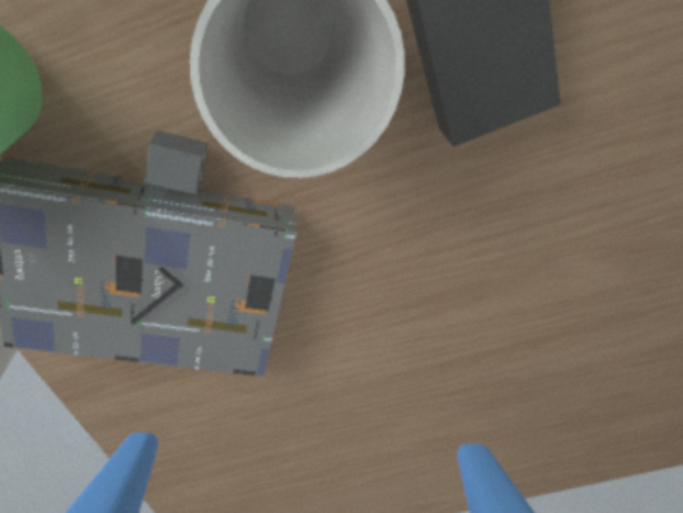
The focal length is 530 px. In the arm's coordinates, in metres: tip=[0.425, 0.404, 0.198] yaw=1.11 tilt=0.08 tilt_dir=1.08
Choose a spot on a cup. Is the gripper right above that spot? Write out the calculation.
Cup: pixel (297, 64)
Where the gripper would land: (287, 160)
Gap right in the picture ≈ 0.005 m
Gap up in the picture ≈ 0.055 m
Picture right, in the arm's axes = (cos(yaw), sin(yaw)) = (cos(1.11), sin(1.11)) = (0.445, 0.896)
Picture up, in the arm's axes = (-sin(yaw), cos(yaw)) = (-0.896, 0.445)
Move = gap right · picture right + gap up · picture up = 0.005 · (0.445, 0.896) + 0.055 · (-0.896, 0.445) = (-0.047, 0.029) m
Target = tip + move = (0.425, 0.404) + (-0.047, 0.029) = (0.378, 0.433) m
Length of the move = √((-0.047)² + 0.029²) = 0.055 m
Lined up (within 0.02 m)? 0.055 ≥ 0.02, so no
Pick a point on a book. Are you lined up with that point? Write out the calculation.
Book: pixel (112, 258)
Where the gripper would land: (287, 160)
Gap right in the picture ≈ -0.105 m
Gap up in the picture ≈ -0.048 m
Picture right, in the arm's axes = (cos(yaw), sin(yaw)) = (cos(1.11), sin(1.11)) = (0.445, 0.896)
Picture up, in the arm's axes = (-sin(yaw), cos(yaw)) = (-0.896, 0.445)
Move = gap right · picture right + gap up · picture up = -0.105 · (0.445, 0.896) + (-0.048) · (-0.896, 0.445) = (-0.004, -0.115) m
Target = tip + move = (0.425, 0.404) + (-0.004, -0.115) = (0.421, 0.289) m
Length of the move = √((-0.004)² + (-0.115)²) = 0.115 m
Lined up (within 0.02 m)? 0.115 ≥ 0.02, so no
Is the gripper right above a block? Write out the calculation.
Block: pixel (176, 163)
Where the gripper would land: (287, 160)
Gap right in the picture ≈ -0.062 m
Gap up in the picture ≈ 0.007 m
Picture right, in the arm's axes = (cos(yaw), sin(yaw)) = (cos(1.11), sin(1.11)) = (0.445, 0.896)
Picture up, in the arm's axes = (-sin(yaw), cos(yaw)) = (-0.896, 0.445)
Move = gap right · picture right + gap up · picture up = -0.062 · (0.445, 0.896) + 0.007 · (-0.896, 0.445) = (-0.034, -0.052) m
Target = tip + move = (0.425, 0.404) + (-0.034, -0.052) = (0.391, 0.352) m
Length of the move = √((-0.034)² + (-0.052)²) = 0.062 m
Lined up (within 0.02 m)? 0.062 ≥ 0.02, so no
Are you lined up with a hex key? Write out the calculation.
Hex key: pixel (163, 297)
Where the gripper would land: (287, 160)
Gap right in the picture ≈ -0.078 m
Gap up in the picture ≈ -0.074 m
Picture right, in the arm's axes = (cos(yaw), sin(yaw)) = (cos(1.11), sin(1.11)) = (0.445, 0.896)
Picture up, in the arm's axes = (-sin(yaw), cos(yaw)) = (-0.896, 0.445)
Move = gap right · picture right + gap up · picture up = -0.078 · (0.445, 0.896) + (-0.074) · (-0.896, 0.445) = (0.032, -0.103) m
Target = tip + move = (0.425, 0.404) + (0.032, -0.103) = (0.457, 0.301) m
Length of the move = √(0.032² + (-0.103)²) = 0.108 m
Lined up (within 0.02 m)? 0.108 ≥ 0.02, so no
